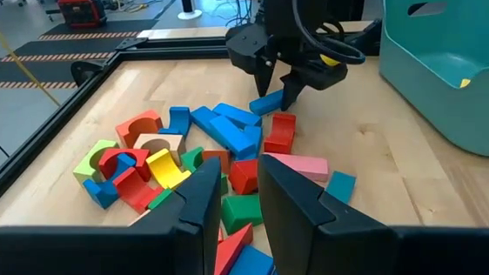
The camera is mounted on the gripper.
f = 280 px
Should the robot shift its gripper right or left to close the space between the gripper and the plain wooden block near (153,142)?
left
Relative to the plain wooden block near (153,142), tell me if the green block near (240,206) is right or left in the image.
right
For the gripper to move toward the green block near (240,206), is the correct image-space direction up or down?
down
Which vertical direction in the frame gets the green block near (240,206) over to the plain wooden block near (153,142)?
up
